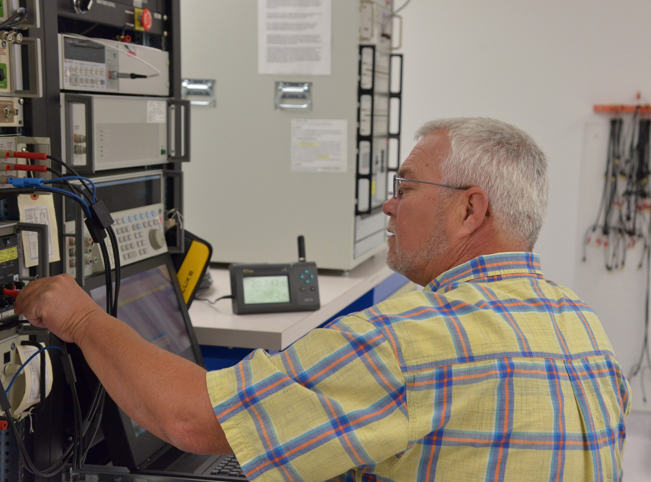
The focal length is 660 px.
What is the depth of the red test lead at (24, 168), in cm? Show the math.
Opposite edges: (0, 166), (48, 168)
Physical size ≈ 8.1 cm
Apparent size = sqrt((48 - 0)^2 + (168 - 166)^2) = 48 px
Distance = focal length * physical size / apparent size = 660 * 8.1 / 48 = 111.4 cm
